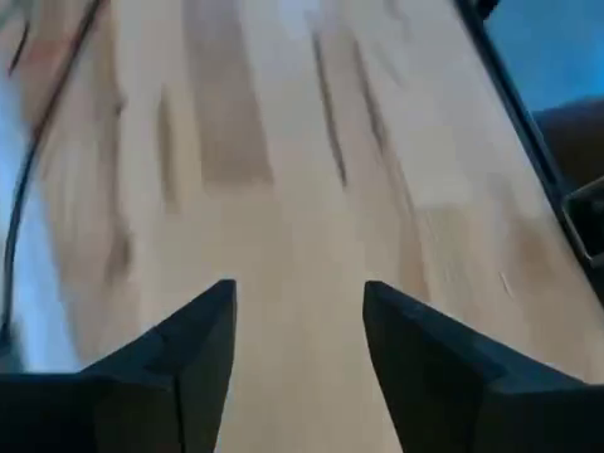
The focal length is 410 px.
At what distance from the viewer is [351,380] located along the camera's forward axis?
219 mm

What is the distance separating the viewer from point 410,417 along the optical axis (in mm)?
81

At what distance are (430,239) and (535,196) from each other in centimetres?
8.8

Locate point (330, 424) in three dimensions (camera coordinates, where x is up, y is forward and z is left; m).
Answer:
(-0.101, 0.208, -0.014)

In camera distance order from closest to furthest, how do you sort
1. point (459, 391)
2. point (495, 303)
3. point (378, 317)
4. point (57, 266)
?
point (459, 391) < point (378, 317) < point (57, 266) < point (495, 303)

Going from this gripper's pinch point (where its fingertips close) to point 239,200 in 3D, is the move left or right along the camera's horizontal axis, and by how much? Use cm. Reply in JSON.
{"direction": "left", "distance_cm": 3.9}

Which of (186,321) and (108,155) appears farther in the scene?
(108,155)

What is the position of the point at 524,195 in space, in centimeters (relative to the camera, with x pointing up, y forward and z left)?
(2.1, 29.1, -15.0)

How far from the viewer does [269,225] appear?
24.8 cm

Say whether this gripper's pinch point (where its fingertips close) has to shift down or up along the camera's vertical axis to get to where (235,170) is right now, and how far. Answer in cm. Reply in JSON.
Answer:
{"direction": "up", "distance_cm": 5.6}

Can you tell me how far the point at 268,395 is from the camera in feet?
0.683

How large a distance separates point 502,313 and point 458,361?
20.9cm

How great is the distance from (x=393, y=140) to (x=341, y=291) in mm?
118

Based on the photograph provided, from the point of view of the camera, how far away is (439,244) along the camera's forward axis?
26.3 cm

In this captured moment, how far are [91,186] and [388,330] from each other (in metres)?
0.212

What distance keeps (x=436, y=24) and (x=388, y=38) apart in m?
0.050

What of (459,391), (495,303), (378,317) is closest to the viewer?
(459,391)

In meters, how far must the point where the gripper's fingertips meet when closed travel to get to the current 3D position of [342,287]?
0.133

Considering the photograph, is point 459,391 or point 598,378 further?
point 598,378

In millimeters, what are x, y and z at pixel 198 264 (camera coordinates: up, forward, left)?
(-22, 229, 60)

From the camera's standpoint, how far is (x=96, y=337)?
0.203 metres

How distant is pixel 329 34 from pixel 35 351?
299mm

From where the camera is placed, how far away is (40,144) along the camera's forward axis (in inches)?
9.55

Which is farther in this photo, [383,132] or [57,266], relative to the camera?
[383,132]

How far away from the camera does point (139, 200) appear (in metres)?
0.239

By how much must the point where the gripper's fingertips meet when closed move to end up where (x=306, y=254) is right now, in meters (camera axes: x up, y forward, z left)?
(0.004, 0.134, -0.002)

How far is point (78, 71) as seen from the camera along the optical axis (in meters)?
0.271
